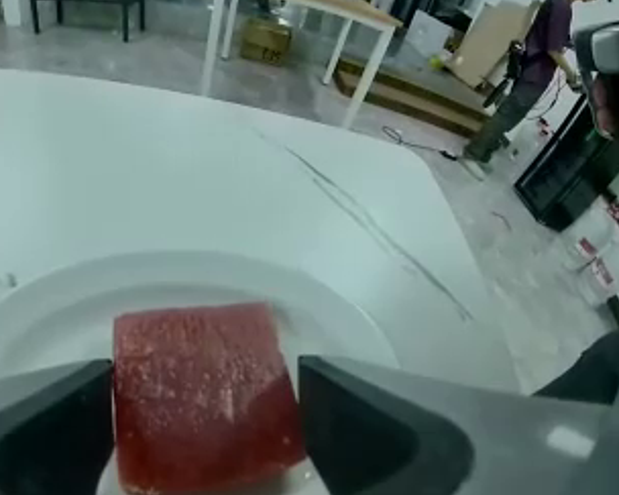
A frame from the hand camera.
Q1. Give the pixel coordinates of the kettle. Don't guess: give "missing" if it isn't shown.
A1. missing

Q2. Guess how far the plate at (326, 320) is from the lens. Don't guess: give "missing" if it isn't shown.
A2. approx. 16.3 cm

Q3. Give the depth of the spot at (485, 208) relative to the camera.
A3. approx. 210.4 cm

